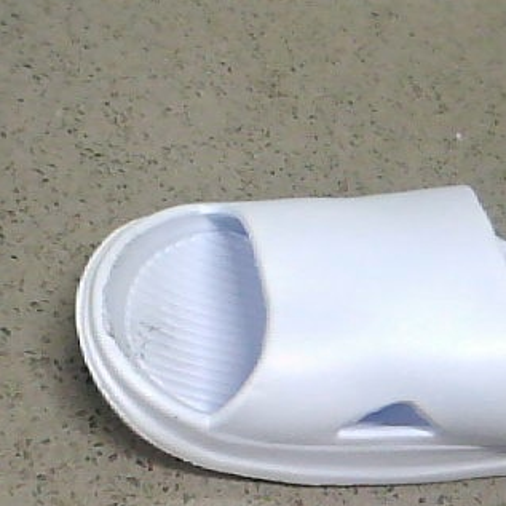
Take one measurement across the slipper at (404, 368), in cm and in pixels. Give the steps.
Real span ≈ 9.0 cm
Edge pixels: (392, 196), (412, 481)
Span in the image = sqrt((412 - 392)^2 + (481 - 196)^2) = 286 px
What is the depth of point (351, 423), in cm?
22.4
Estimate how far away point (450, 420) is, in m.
0.225
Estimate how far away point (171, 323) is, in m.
0.229
